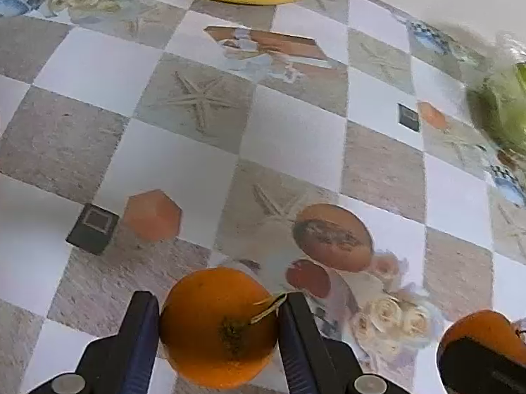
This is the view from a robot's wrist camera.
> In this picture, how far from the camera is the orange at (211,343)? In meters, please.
about 0.112 m
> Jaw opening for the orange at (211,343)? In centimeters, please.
about 3.3 cm
